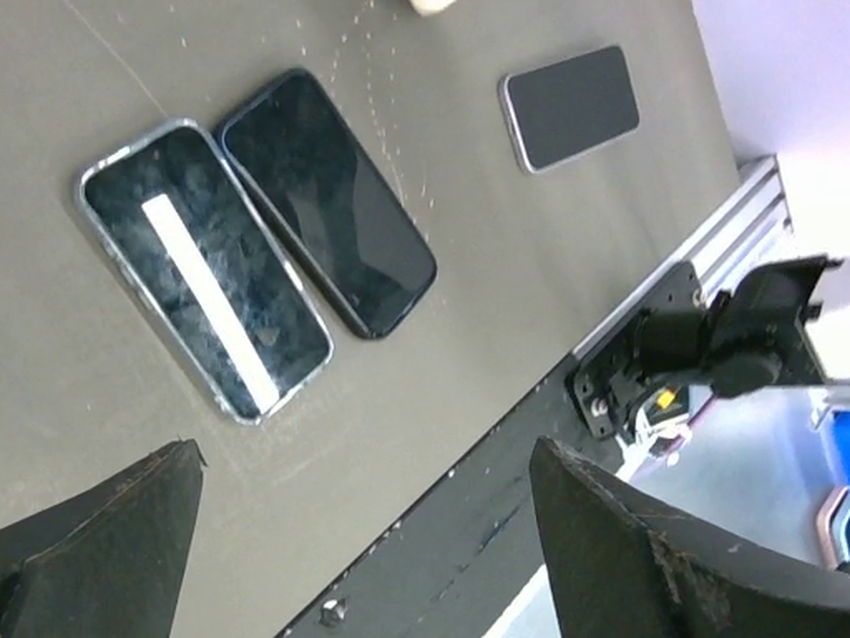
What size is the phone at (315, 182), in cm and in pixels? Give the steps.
True span ≈ 15.2 cm
Edges: (256, 95), (406, 317)
Span in the image = sqrt((406 - 256)^2 + (317 - 95)^2) = 268 px
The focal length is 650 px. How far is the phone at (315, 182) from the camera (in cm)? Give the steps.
Depth = focal length * true span / span in the image = 650 * 15.2 / 268 = 36.9 cm
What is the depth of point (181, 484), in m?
0.135
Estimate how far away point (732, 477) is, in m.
0.651
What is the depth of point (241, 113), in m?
0.338
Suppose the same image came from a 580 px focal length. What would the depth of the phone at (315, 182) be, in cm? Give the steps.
Depth = focal length * true span / span in the image = 580 * 15.2 / 268 = 32.9 cm
